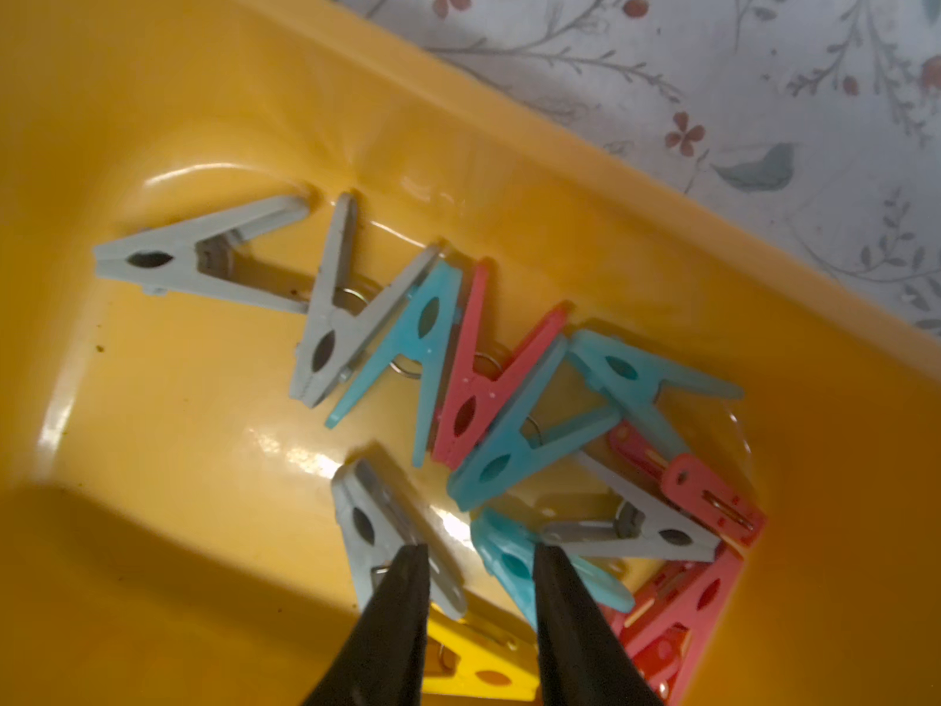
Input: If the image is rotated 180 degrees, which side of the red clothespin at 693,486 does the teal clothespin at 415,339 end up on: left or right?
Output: right
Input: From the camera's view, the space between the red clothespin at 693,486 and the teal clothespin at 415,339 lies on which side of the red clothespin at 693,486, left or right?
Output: left
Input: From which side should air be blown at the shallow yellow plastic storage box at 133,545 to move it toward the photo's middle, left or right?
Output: left
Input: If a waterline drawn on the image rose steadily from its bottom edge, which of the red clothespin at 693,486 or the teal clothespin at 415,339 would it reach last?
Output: the teal clothespin
